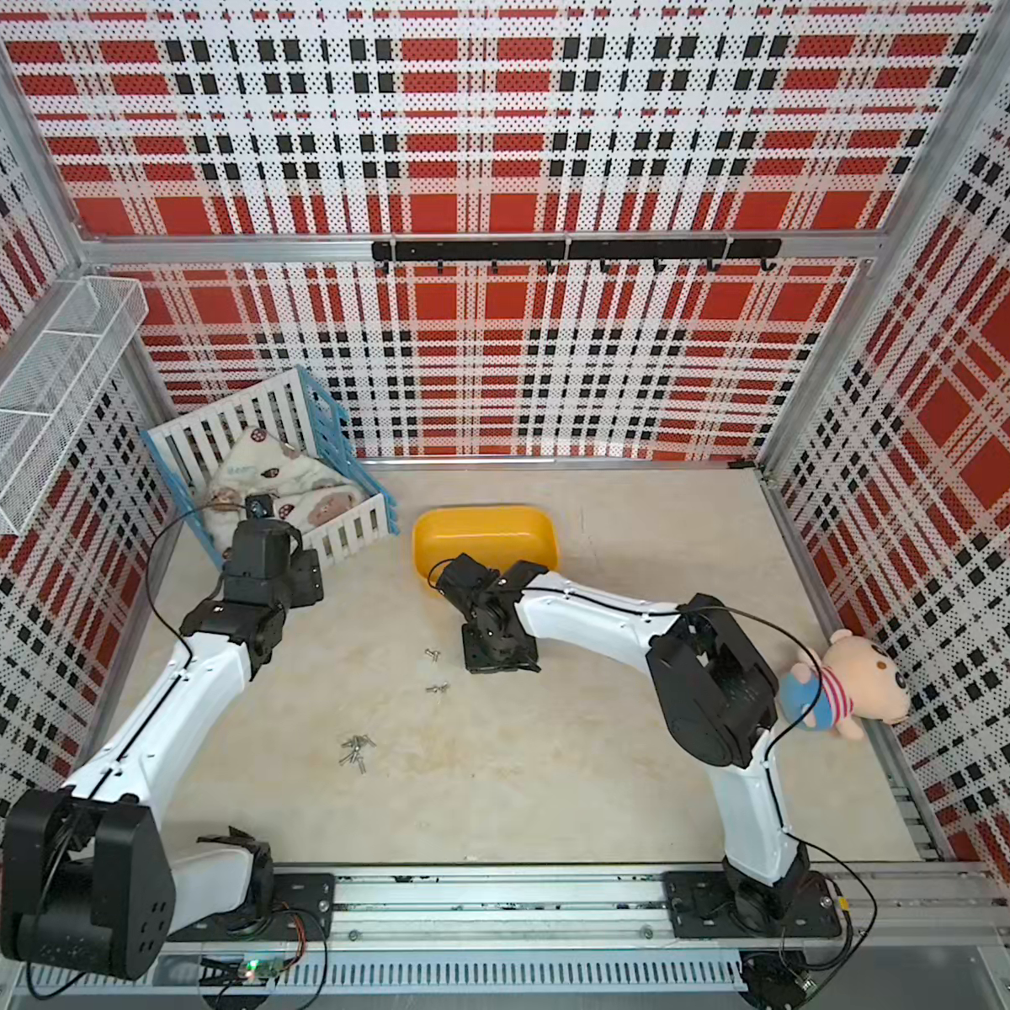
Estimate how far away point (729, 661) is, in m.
0.564
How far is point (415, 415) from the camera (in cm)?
122.2
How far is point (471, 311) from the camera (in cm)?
103.1
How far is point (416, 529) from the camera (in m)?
1.055
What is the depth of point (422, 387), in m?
1.167
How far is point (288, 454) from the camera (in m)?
1.150
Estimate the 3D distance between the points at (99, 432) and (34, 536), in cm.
22.7
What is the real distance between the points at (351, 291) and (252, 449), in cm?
32.8
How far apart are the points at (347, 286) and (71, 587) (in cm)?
62.6
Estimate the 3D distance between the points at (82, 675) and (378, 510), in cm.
51.7
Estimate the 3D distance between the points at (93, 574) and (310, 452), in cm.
44.7
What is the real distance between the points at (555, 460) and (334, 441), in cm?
46.9
